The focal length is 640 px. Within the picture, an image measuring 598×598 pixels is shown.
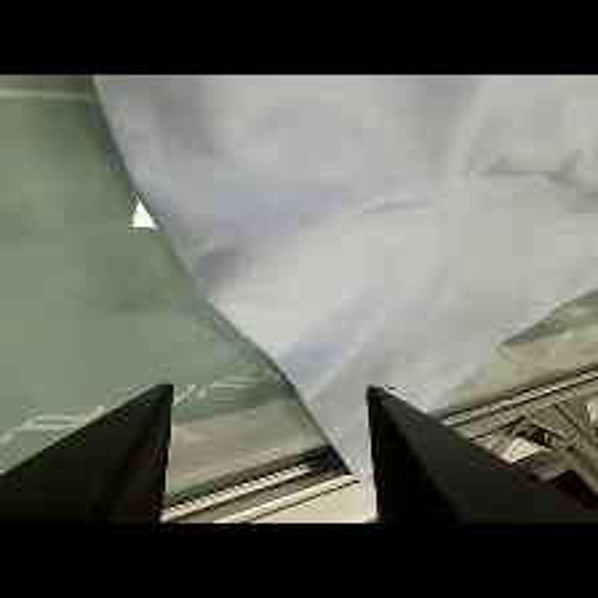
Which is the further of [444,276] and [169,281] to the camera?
[444,276]

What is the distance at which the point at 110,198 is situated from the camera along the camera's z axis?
17.5 cm

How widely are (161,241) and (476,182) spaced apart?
13.3 cm

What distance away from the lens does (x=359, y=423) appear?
34.0 centimetres

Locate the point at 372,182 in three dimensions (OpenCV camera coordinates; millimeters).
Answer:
(33, -44, 223)

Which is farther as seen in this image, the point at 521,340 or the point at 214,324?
the point at 521,340

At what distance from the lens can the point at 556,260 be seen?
1.095ft

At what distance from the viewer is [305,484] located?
0.349 metres

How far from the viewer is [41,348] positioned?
197 mm

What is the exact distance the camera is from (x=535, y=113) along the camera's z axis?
24.3cm

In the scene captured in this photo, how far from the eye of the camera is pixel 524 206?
283 millimetres

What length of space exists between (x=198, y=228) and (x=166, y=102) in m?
0.042

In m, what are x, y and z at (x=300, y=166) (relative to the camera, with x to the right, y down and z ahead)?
(0.007, -0.045, 0.203)

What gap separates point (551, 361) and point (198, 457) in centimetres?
26.7

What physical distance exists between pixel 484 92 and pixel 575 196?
0.350ft

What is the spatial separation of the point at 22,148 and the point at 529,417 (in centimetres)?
38.4

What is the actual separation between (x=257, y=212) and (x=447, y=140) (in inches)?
2.99

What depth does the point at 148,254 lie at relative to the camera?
0.635ft

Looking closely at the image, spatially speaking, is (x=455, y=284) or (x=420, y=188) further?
(x=455, y=284)

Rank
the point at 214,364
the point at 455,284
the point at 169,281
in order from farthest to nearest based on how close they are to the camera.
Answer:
the point at 455,284 → the point at 214,364 → the point at 169,281

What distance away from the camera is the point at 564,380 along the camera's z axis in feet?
1.540

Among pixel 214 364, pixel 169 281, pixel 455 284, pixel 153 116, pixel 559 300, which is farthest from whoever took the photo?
pixel 559 300

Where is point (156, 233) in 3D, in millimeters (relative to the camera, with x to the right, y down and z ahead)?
(-36, -22, 189)
